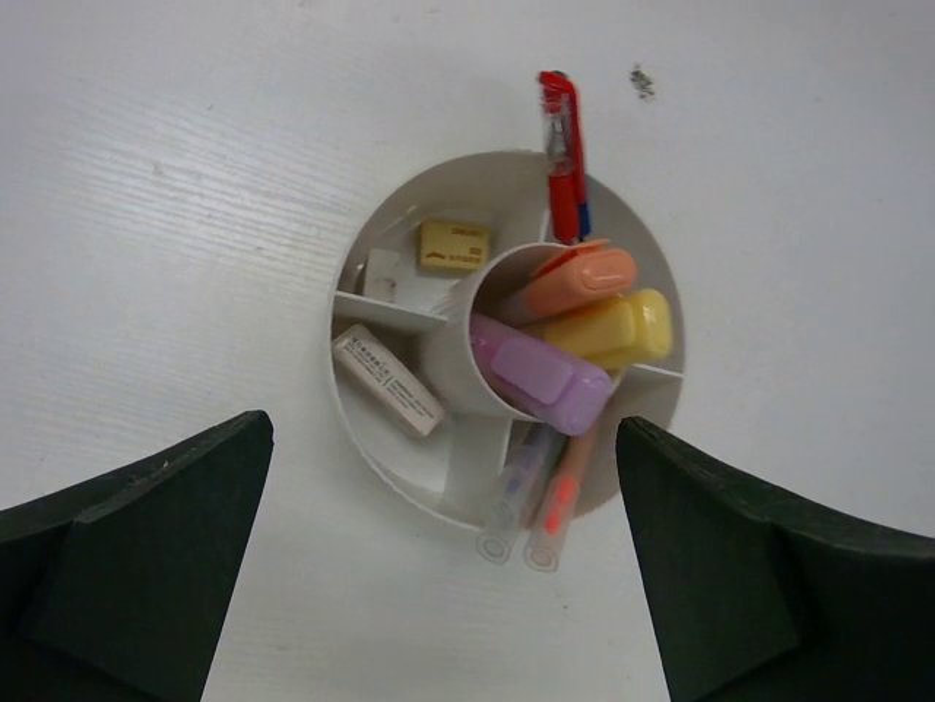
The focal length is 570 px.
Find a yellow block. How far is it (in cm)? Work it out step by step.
Pixel: (449, 244)
Edges: (420, 244), (488, 249)
Size in the image = sqrt((488 - 420)^2 + (249 - 244)^2) = 68 px
Real size ≈ 3.4 cm
Depth = focal length * real size / size in the image = 570 * 3.4 / 68 = 28.5 cm
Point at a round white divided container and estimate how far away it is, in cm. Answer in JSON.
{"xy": [446, 471], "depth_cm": 29.9}
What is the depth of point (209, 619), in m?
0.116
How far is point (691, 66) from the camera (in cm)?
36.1
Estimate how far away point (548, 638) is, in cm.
31.1
